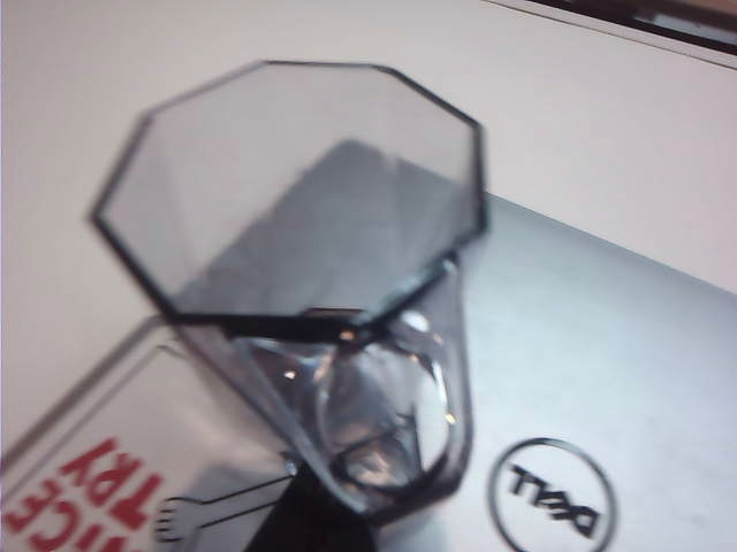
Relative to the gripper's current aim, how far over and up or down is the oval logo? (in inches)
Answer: 2.5 inches to the right and 2.6 inches down in the gripper's frame.
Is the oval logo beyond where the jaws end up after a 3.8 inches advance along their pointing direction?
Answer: No.
